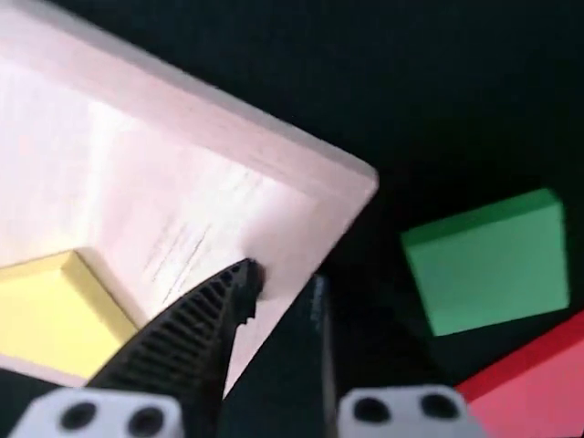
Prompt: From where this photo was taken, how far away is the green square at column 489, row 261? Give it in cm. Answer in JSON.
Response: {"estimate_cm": 10.7}

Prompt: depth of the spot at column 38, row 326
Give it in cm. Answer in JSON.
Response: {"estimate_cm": 14.0}

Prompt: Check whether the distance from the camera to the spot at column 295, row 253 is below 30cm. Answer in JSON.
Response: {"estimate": true}

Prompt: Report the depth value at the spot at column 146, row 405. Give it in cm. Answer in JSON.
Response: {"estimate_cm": 7.4}

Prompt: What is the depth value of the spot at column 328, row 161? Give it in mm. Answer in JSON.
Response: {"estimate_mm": 104}

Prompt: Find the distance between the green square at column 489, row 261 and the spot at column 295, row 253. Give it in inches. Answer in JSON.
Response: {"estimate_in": 2.1}

